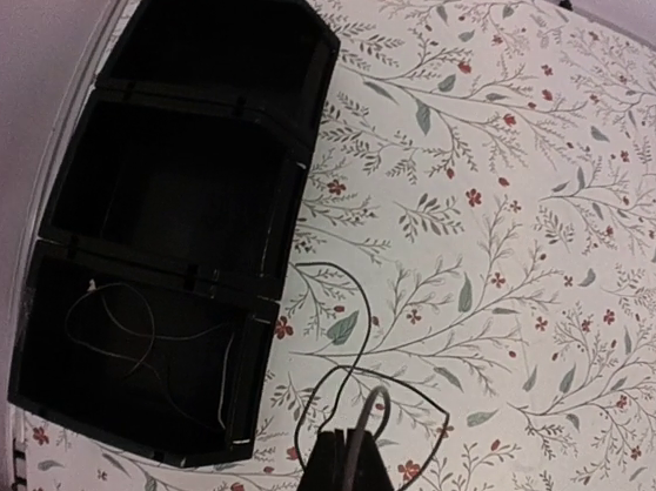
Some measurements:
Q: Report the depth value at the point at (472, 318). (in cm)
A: 32.9 cm
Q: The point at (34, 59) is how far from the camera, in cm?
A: 31.1 cm
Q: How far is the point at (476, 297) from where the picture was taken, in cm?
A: 33.3 cm
